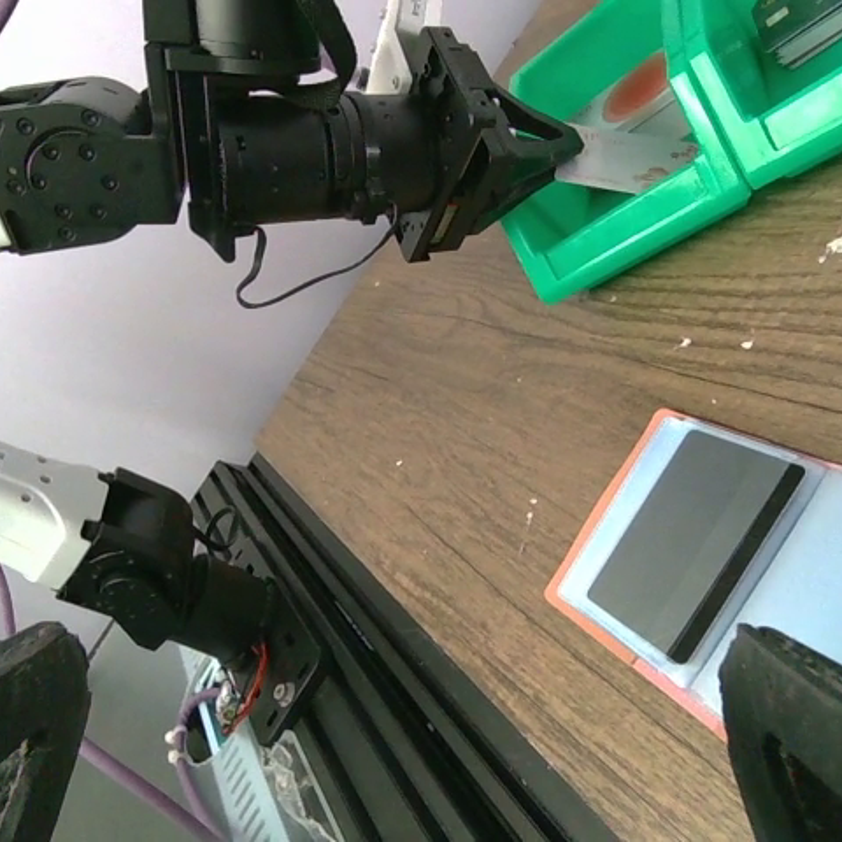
- In 3D, how far are the fingertips from the dark grey credit card @ x=699, y=530? Roughly is fine. Say it as you would aloud.
- eight inches
